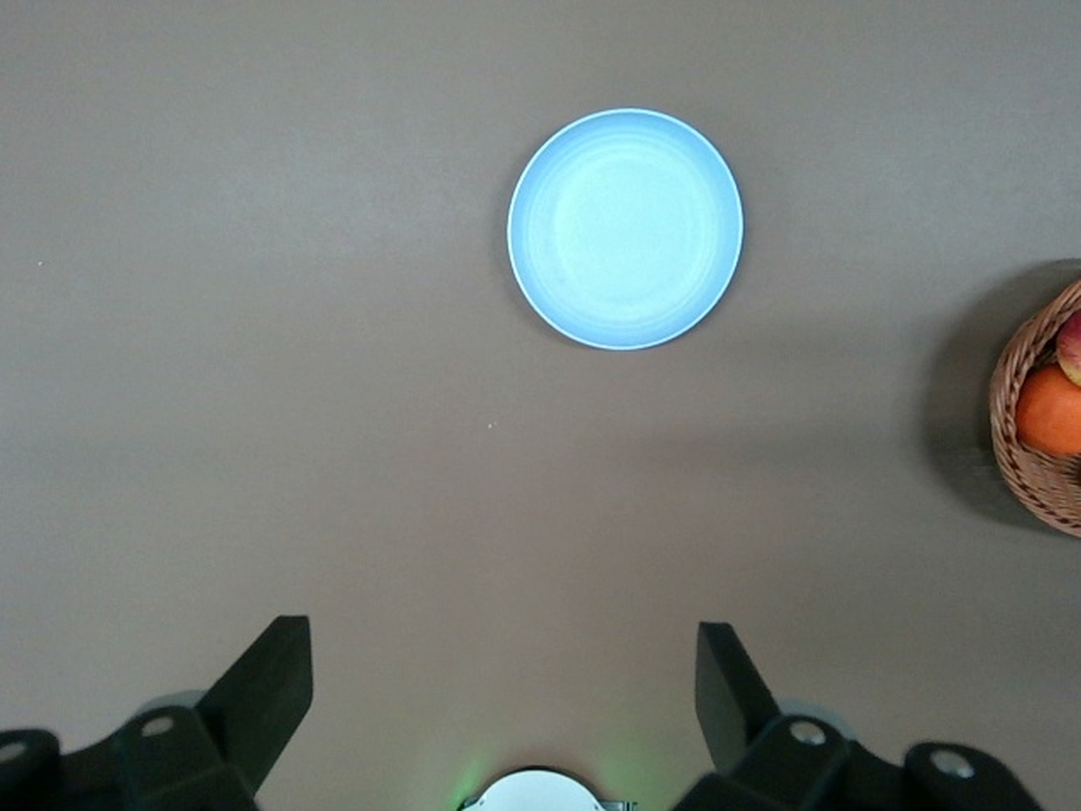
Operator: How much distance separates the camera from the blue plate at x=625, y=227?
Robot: 57.2 centimetres.
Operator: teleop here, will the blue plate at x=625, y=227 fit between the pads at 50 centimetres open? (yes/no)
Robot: Yes.
